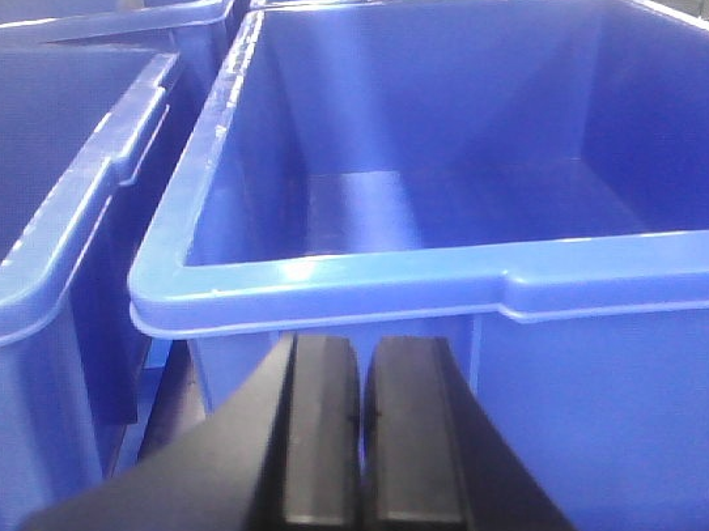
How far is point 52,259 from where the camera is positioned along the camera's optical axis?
8.94 inches

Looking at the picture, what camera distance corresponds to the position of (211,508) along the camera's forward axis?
2.65 inches

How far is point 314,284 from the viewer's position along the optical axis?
203mm

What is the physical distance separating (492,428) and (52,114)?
0.501 metres

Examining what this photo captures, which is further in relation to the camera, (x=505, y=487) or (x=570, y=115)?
(x=570, y=115)

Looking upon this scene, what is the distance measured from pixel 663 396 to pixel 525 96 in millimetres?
448

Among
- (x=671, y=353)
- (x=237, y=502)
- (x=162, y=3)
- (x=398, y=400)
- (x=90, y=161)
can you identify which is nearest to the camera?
(x=237, y=502)

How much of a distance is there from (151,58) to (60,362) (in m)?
0.304

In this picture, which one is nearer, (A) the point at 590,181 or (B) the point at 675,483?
(B) the point at 675,483

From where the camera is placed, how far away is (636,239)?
217 mm

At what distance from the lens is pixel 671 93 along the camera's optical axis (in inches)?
19.30

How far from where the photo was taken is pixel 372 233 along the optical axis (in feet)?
1.834

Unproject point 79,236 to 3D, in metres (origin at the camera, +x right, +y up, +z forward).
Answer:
(-0.106, 0.011, 0.249)

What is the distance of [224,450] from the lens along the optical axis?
8.0cm

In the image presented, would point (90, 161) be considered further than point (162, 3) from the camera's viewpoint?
No

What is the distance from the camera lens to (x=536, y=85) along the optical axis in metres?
0.628

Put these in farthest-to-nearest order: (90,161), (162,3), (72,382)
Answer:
(162,3)
(90,161)
(72,382)

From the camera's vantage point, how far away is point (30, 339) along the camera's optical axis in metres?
0.228

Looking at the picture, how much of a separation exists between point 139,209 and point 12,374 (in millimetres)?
136

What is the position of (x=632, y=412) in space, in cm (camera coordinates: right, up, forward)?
(10.4, -5.5, 24.8)

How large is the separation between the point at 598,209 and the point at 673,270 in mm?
390

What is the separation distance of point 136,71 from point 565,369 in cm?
39.9

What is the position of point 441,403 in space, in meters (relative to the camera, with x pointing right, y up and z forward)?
(0.013, -0.021, 0.098)
